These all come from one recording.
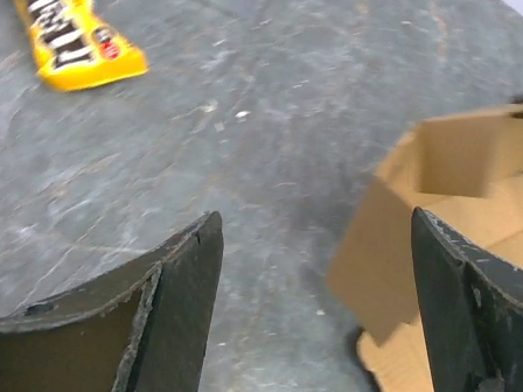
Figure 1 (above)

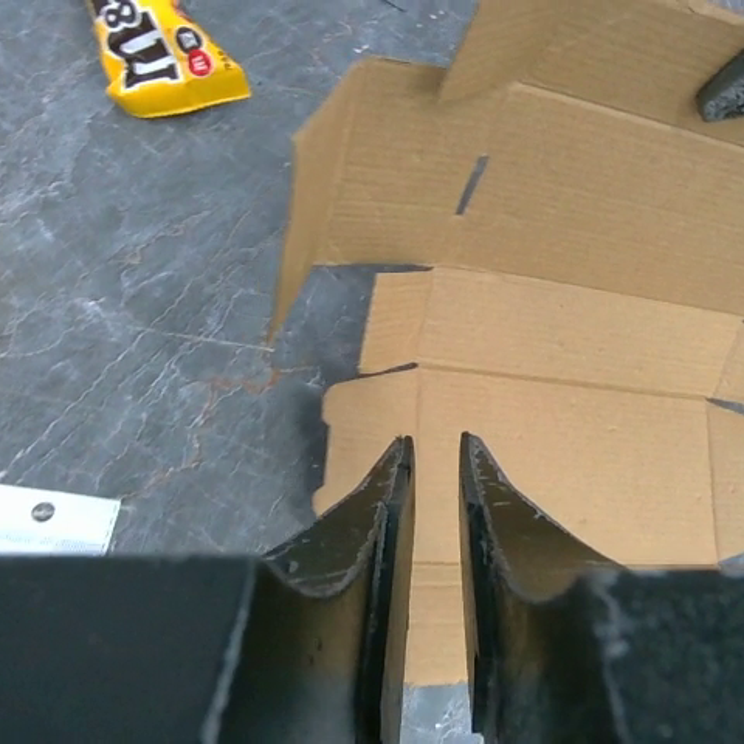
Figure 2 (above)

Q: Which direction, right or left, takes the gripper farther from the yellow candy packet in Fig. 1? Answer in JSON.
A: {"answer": "right"}
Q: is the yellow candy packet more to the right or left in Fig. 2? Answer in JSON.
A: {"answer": "left"}
